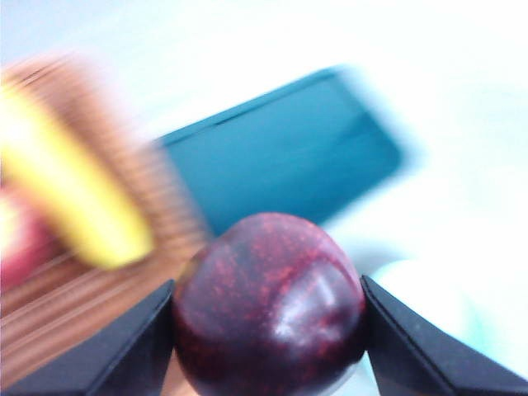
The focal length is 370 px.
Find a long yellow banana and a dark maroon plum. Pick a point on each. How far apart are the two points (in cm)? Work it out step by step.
Long yellow banana: at (100, 223), depth ≈ 28.0 cm
Dark maroon plum: at (268, 305), depth ≈ 9.1 cm
Difference in the image plane ≈ 12.6 cm
Depth difference = 28.0 − 9.1 = 18.9 cm
Straight-line distance = √(difference in the image plane² + depth difference²) = √(12.6² + 18.9²) = 22.7 cm
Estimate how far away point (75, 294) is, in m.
0.293
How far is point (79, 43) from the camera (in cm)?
40.3
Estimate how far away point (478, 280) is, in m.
0.398
